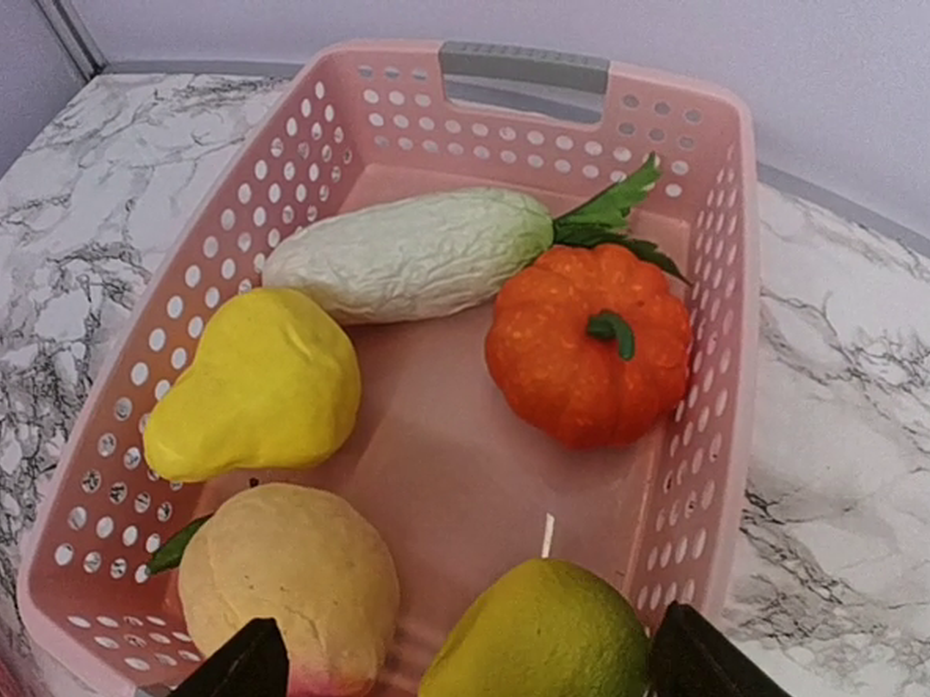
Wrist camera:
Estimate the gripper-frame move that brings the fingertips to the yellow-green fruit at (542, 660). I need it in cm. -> It's 1.9cm right, 3.4cm down and 1.7cm forward in the gripper's frame.
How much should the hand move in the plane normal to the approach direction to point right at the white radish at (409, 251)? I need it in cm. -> To line the gripper up with the white radish at (409, 251) in its own frame, it should move 2.3cm left and 3.5cm up.
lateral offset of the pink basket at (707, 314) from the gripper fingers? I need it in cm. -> Probably 9.6cm right.
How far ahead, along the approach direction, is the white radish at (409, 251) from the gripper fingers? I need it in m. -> 0.154m or so.
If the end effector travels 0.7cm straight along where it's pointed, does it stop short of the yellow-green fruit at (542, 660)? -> yes
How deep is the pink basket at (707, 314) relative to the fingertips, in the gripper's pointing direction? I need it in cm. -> Roughly 12.6cm ahead of the tips.
